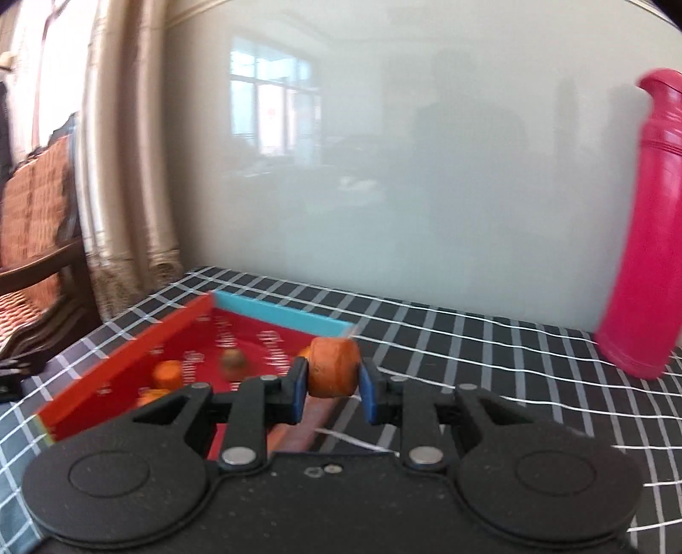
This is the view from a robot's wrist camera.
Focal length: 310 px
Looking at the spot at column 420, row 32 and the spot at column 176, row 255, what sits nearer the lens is the spot at column 420, row 32.
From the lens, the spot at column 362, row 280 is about 20 inches away.
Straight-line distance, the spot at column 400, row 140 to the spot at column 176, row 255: 19 inches.
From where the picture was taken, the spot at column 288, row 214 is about 20 inches away.
